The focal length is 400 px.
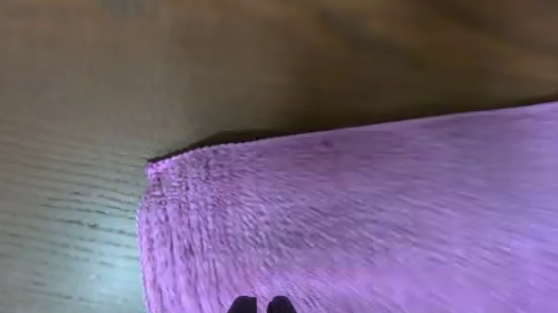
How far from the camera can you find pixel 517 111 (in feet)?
0.499

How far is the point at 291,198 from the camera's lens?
0.151 m

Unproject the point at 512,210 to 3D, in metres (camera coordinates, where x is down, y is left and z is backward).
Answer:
(0.021, -0.089, -0.155)

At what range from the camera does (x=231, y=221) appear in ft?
0.495

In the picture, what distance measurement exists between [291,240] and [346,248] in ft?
0.071

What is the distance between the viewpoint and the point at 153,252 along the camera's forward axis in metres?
0.151

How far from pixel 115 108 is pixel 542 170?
163mm

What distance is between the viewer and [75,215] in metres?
0.149

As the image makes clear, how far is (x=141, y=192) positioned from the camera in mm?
150

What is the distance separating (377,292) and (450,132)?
0.068m

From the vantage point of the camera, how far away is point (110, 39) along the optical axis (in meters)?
0.144

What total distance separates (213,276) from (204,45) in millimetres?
87

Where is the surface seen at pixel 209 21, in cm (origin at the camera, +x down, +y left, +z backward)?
(-4.9, 2.5, -14.5)

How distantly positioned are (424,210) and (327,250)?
4.0 cm

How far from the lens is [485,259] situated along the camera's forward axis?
0.157 metres

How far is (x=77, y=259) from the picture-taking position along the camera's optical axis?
0.151 m

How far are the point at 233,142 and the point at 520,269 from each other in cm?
12.3

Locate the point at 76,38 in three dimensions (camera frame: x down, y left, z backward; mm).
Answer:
(-43, 75, -144)
